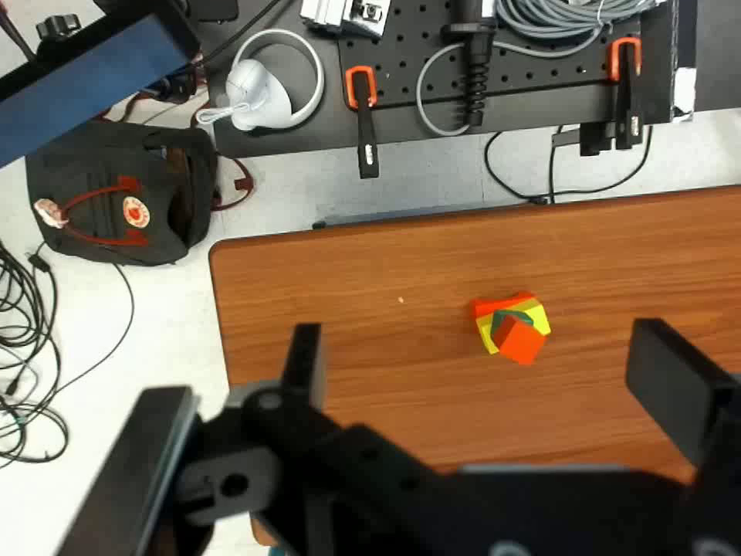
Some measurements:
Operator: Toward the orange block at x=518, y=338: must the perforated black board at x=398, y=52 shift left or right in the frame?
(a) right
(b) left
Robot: a
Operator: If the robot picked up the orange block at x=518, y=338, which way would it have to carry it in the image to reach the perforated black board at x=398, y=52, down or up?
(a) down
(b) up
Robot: b
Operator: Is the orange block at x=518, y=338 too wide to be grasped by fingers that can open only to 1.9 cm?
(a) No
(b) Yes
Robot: b
